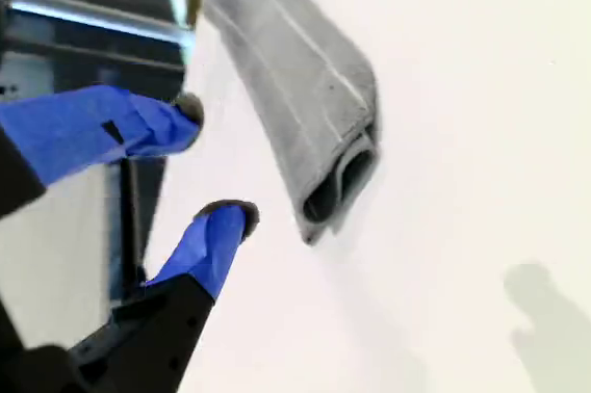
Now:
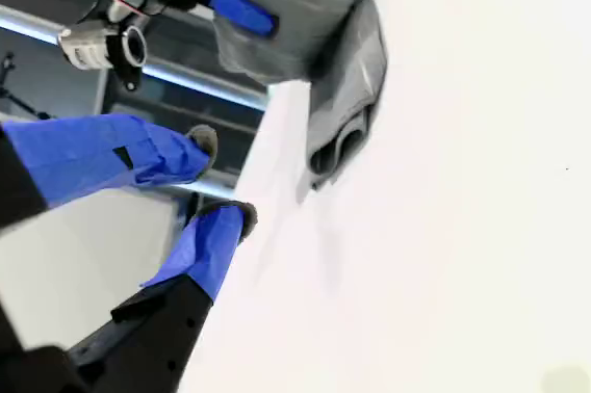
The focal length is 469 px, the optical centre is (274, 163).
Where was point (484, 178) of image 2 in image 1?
[479, 100]
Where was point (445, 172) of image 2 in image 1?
[435, 99]
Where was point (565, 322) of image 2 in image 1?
[580, 229]
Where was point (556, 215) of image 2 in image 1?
[560, 129]
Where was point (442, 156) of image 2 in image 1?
[430, 84]
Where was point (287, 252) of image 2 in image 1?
[267, 198]
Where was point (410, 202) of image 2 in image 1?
[399, 133]
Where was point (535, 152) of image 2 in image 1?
[532, 69]
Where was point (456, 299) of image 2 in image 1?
[460, 221]
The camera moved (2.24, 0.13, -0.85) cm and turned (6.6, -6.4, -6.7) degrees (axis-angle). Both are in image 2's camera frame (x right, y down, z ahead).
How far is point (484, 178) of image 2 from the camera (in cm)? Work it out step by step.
Match in image 1: (479, 100)
Lens distortion: small
With the camera's turn undone = (479, 100) rotated by (-6.6, 6.4, 6.7) degrees = (547, 181)
Parallax in x = 547 - 484 = 63 px
Pixels from centre = 547 - 274 = 273 px
Depth = (focal length * move right - pixels from centre * move ahead) / parallax = (469 * 2.24 - 273 * (-0.85)) / 63 = (1050.56 - (-232.05)) / 63 = 1282.61 / 63 = 20.4 cm
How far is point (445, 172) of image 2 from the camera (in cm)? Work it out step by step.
Match in image 1: (435, 99)
Lens distortion: small
With the camera's turn undone = (435, 99) rotated by (-6.6, 6.4, 6.7) degrees = (498, 175)
Parallax in x = 498 - 445 = 53 px
Pixels from centre = 498 - 274 = 224 px
Depth = (focal length * move right - pixels from centre * move ahead) / parallax = (469 * 2.24 - 224 * (-0.85)) / 53 = (1050.56 - (-190.4)) / 53 = 1240.96 / 53 = 23.4 cm
